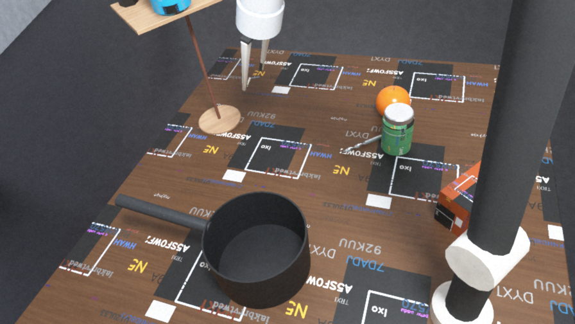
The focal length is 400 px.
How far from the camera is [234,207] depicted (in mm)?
704

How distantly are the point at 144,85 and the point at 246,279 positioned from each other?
235.2cm

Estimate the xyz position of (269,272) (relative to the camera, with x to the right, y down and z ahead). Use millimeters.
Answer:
(-30, 188, 687)

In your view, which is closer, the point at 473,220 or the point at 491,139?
the point at 491,139

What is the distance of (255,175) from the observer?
85.3cm

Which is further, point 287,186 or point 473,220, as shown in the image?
point 287,186

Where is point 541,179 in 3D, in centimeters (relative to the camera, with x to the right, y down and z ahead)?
(47.7, 3.3, 75.3)

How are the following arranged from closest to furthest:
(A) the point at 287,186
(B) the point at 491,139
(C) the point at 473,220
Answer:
(B) the point at 491,139
(C) the point at 473,220
(A) the point at 287,186

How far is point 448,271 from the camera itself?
2.140ft

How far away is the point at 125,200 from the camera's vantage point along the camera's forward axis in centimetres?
68.3

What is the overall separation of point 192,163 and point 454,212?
0.549m

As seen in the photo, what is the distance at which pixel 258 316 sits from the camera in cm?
64.0

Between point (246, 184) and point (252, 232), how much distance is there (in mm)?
124

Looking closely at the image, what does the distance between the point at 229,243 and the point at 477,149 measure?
53.5cm

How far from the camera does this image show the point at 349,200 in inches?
30.57

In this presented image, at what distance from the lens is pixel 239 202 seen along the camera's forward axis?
0.701 m

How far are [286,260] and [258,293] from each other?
107mm

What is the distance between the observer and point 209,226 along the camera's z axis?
0.663 m

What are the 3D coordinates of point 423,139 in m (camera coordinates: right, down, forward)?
(0.293, -0.048, 0.863)

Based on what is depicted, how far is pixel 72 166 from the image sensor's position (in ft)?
7.394

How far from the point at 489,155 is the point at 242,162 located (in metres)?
0.593

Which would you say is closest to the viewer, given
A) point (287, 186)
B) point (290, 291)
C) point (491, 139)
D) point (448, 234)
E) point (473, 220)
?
point (491, 139)

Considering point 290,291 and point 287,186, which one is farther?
point 287,186
